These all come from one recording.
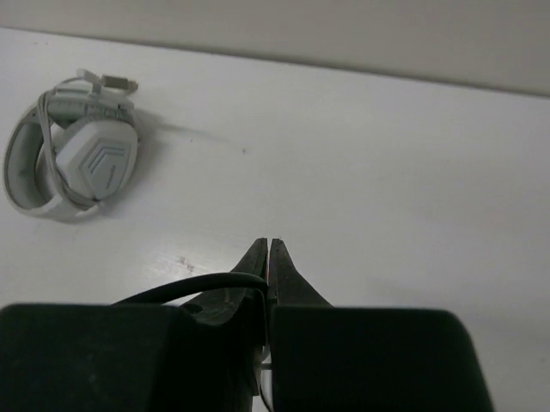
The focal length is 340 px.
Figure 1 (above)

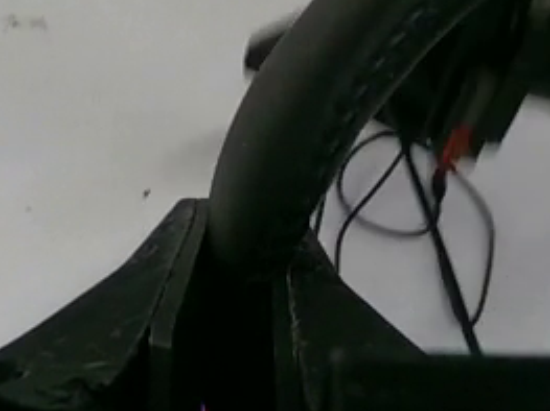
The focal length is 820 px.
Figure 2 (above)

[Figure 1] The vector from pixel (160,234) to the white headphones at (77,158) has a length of 13.3 cm.
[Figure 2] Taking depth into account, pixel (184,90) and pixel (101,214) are 10.0 cm apart.
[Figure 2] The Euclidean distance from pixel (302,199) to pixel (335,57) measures 2.0 cm.
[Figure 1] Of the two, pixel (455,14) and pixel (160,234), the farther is pixel (160,234).
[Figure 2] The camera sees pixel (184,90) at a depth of 52.0 cm.
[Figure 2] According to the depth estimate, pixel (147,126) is 50.0 cm from the camera.
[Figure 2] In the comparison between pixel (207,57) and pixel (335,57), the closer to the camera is pixel (335,57).
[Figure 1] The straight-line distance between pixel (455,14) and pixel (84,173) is 44.5 cm.
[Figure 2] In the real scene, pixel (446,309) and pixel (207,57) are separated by 23.4 cm, point to point.
